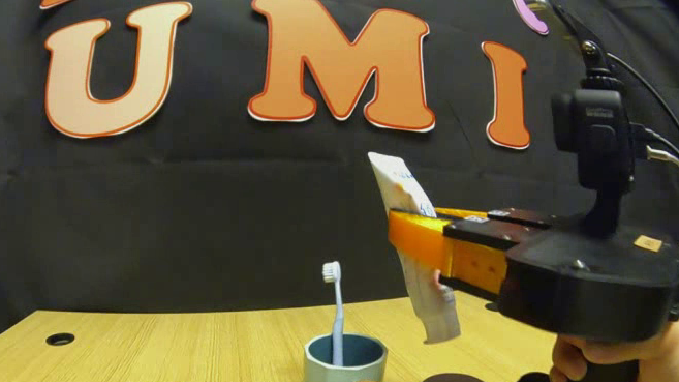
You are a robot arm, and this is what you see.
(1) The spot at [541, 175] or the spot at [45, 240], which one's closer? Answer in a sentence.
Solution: It's the spot at [45, 240].
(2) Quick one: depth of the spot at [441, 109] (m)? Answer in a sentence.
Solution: That's 0.720 m.
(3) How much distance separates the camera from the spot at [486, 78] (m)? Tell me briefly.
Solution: Approximately 0.761 m.
